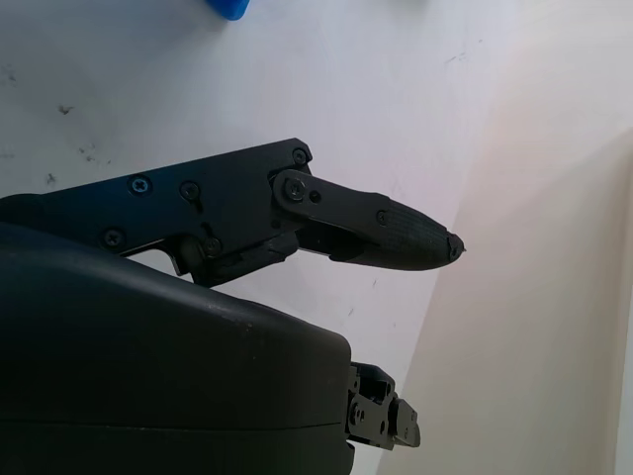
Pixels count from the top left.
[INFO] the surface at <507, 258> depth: 22.4 in
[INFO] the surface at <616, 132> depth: 23.2 in
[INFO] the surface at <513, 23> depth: 26.3 in
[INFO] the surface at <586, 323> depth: 20.8 in
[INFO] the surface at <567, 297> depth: 21.3 in
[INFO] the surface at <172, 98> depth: 7.9 in
